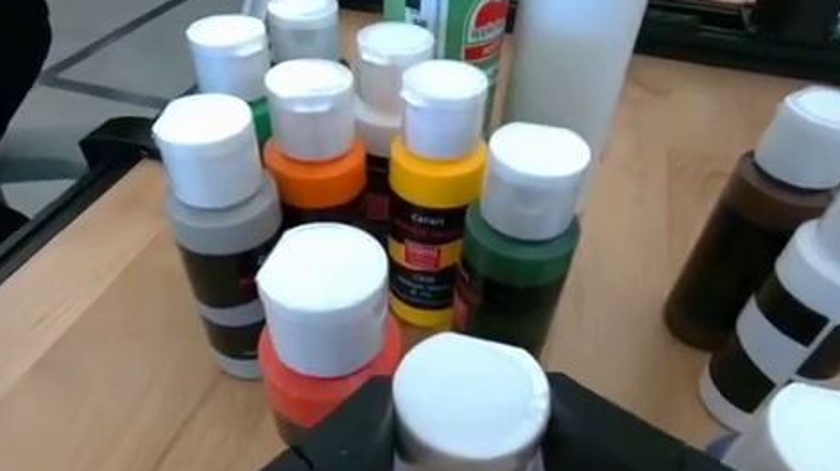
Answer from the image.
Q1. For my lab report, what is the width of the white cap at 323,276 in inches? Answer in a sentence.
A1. In reality, the white cap at 323,276 is 1.0 inches wide.

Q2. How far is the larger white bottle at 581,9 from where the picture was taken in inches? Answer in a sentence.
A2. The larger white bottle at 581,9 appears at a camera distance of 8.4 inches.

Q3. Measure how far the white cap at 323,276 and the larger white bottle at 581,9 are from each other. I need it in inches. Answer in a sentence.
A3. The estimated distance from the larger white bottle at 581,9 to the white cap at 323,276 is 6.4 inches.

